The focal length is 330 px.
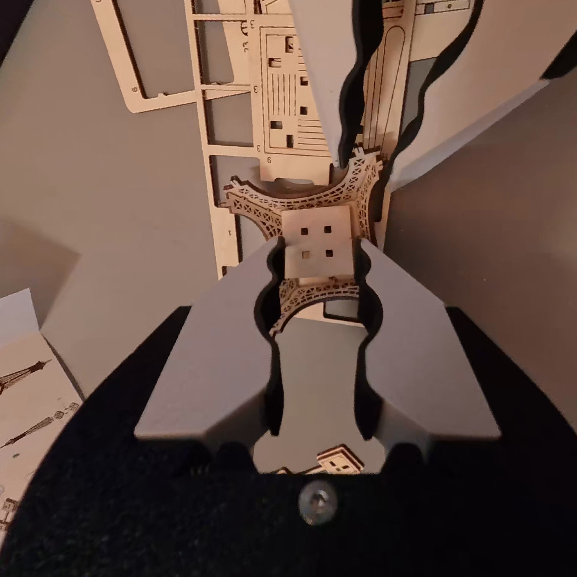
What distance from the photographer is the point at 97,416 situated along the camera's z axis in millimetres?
72

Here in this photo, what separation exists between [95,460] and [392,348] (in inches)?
2.53

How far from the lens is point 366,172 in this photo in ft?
0.430

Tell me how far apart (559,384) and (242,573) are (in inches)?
7.74

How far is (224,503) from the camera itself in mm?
52

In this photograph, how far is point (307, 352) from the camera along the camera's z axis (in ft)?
0.679

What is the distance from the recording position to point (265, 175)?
0.520 ft

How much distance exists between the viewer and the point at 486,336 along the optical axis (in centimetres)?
8.1

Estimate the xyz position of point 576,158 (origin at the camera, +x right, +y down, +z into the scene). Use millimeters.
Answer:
(118, -53, 120)

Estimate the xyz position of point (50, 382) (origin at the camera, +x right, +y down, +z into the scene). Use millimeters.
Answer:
(-177, 71, 275)

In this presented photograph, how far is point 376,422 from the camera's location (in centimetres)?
7.1

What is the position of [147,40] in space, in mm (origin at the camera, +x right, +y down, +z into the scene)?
(-61, -111, 150)

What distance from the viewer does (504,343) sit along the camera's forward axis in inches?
6.52

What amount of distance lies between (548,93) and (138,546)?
0.176 metres

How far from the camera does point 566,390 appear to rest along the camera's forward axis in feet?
0.549
